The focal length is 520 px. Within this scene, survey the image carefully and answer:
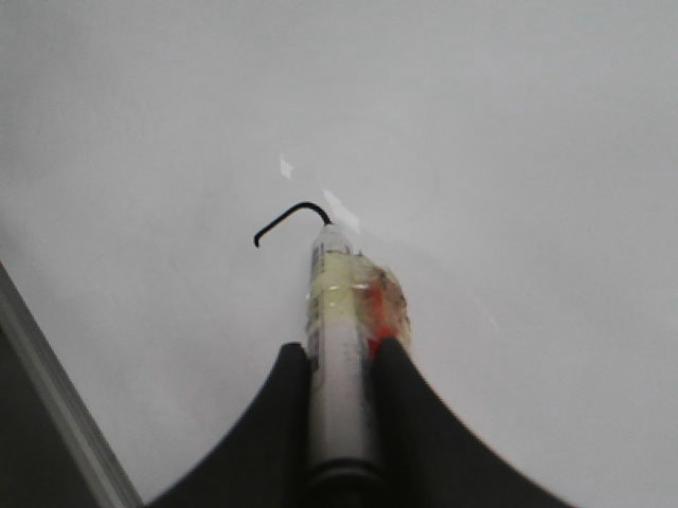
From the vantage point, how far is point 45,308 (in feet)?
0.884

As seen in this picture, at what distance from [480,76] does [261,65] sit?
0.342 ft

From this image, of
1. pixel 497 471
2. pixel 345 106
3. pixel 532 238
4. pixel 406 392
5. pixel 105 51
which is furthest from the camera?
pixel 105 51

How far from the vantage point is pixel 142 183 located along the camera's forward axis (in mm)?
257

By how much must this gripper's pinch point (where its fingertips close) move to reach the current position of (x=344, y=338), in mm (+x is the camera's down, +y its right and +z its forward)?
(-13, 0, -12)

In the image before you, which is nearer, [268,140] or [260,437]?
[260,437]

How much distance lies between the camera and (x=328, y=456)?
7.6cm

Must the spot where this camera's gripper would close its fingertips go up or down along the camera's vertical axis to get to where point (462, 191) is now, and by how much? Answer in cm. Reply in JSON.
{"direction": "up", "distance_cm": 5.3}

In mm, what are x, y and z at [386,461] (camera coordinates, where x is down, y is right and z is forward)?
(34, 7, 82)

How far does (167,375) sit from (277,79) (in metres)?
0.144

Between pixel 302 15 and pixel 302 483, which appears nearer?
pixel 302 483

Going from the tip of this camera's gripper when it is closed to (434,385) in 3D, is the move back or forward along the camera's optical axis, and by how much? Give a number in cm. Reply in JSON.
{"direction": "forward", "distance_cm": 7.6}

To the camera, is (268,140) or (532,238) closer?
(532,238)

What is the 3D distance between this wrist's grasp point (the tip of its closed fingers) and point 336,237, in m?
0.096

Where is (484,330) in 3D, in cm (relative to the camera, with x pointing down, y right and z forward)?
(3.3, 5.3, 19.6)

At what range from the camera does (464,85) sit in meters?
0.216

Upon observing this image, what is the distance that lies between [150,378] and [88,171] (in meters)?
0.113

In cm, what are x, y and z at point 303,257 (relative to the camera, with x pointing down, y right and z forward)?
(0.6, -1.7, 22.3)

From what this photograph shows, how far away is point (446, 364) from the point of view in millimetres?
196

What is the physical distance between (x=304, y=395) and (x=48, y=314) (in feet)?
0.745

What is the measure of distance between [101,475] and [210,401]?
2.60 inches

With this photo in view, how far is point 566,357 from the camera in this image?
0.185 m

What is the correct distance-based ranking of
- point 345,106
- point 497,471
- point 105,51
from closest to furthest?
1. point 497,471
2. point 345,106
3. point 105,51

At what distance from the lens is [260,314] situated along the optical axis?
22.4 cm

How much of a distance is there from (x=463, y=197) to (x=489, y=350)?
0.061 m

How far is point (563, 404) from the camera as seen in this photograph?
18.2cm

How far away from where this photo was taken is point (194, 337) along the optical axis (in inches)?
9.08
